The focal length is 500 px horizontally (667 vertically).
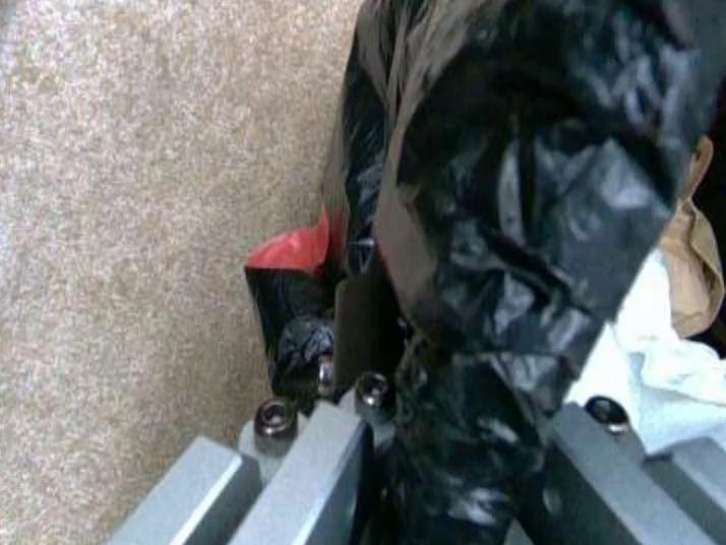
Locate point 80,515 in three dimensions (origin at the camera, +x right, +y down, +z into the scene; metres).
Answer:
(-0.155, 0.100, 0.269)

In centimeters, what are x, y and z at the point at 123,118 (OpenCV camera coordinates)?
(-16.0, -7.7, 32.7)

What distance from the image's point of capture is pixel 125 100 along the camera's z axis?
0.33m

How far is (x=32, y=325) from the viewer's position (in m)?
0.28

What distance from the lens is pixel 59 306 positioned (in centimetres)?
29.1

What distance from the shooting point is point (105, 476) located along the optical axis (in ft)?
0.91

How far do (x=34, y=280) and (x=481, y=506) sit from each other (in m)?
0.30

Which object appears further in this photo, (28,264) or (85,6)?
(85,6)

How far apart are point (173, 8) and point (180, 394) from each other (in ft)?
0.68

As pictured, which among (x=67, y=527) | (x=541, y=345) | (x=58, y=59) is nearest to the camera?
(x=541, y=345)

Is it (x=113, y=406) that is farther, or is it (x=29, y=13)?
(x=29, y=13)

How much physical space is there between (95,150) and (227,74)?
3.80 inches

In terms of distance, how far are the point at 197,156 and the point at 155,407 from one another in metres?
0.13

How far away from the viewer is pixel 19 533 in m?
0.26

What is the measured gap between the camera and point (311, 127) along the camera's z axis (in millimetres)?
358

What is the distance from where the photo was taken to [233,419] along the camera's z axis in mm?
301

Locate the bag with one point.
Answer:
[521,207]

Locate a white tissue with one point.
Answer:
(682, 380)

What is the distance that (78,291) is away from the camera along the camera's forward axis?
0.968 ft
